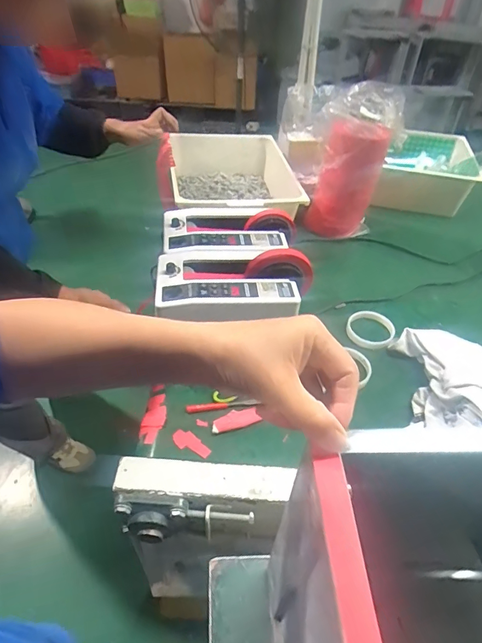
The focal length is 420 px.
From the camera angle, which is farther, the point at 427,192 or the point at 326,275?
the point at 427,192

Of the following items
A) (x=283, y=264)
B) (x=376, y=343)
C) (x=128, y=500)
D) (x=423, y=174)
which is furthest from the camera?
(x=423, y=174)

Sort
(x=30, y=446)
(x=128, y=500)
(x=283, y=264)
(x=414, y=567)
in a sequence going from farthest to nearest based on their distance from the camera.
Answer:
(x=30, y=446), (x=283, y=264), (x=128, y=500), (x=414, y=567)

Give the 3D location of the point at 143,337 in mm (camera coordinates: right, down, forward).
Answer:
(-63, 10, 271)

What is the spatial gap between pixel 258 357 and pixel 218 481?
1.161 ft

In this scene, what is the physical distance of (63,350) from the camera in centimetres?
28.6

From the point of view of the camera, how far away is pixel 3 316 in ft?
0.973

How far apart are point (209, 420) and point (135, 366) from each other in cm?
34.9

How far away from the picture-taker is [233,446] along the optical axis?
585 mm

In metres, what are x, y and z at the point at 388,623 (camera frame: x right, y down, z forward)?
(0.156, 0.320, 0.443)

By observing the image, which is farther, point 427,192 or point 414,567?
point 427,192

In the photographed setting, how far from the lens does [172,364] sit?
27.3cm

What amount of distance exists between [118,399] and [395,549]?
1.059 meters

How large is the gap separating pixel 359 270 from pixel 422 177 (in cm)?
35.5

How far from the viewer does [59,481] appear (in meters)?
1.314

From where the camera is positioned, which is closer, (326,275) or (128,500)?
(128,500)

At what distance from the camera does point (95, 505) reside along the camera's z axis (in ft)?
4.367

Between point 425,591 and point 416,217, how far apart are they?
91.7cm

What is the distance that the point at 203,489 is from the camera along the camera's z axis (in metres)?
0.531

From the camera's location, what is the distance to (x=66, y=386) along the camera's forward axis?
0.995ft

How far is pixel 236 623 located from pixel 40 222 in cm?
253.3

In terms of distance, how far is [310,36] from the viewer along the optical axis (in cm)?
110.0

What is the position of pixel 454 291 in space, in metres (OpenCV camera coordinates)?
(0.449, -0.063, 0.877)
